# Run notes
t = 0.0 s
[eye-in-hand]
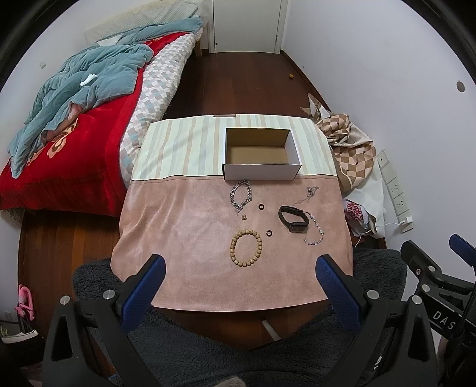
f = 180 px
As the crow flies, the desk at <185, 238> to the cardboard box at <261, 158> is 278 mm.
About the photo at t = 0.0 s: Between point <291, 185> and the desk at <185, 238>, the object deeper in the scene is point <291, 185>.
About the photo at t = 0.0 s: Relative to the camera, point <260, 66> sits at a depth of 1540 mm.
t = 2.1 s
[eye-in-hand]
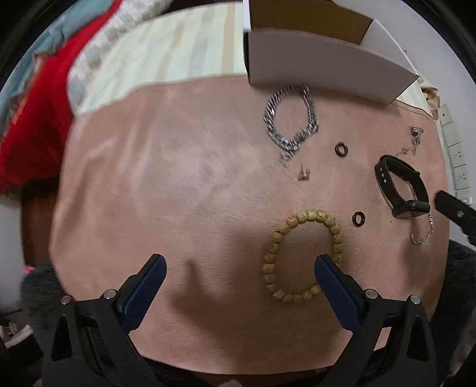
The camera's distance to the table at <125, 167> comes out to 153 mm.
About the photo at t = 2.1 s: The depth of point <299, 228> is 140 mm.
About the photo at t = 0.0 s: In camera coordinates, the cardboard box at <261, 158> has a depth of 471 mm.
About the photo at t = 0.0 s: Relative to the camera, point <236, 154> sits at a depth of 473 mm.
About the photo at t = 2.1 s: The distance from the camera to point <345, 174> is 141 mm.
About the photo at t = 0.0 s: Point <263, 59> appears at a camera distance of 1641 mm.
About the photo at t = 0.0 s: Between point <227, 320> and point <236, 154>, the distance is 662 mm.
